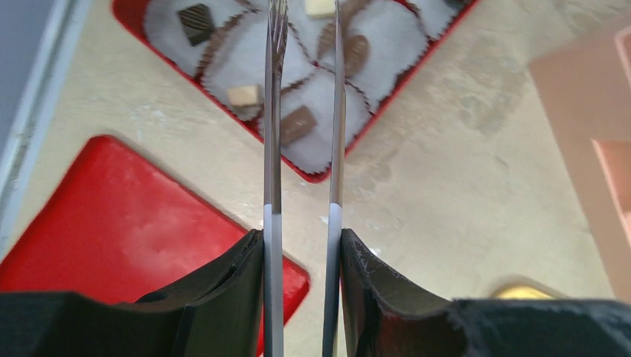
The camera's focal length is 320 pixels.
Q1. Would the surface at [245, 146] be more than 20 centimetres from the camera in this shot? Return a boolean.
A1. True

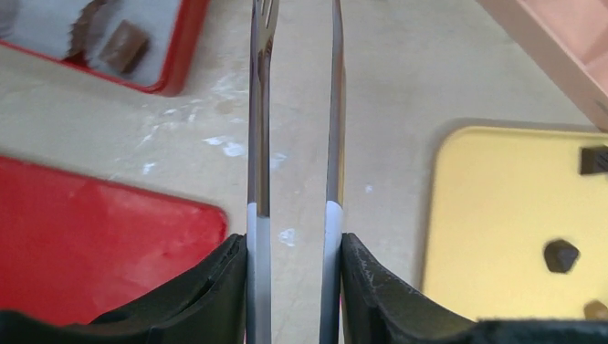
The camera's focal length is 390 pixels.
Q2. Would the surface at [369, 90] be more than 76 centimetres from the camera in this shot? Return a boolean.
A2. False

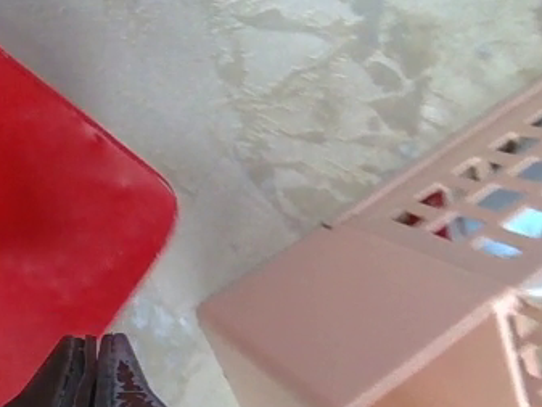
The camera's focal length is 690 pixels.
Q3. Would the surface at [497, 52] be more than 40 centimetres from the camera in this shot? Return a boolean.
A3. False

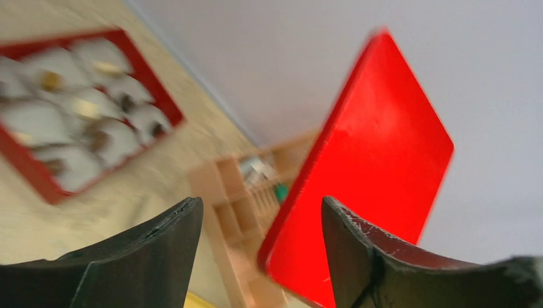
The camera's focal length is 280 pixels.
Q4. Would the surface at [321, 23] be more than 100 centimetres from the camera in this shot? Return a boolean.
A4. False

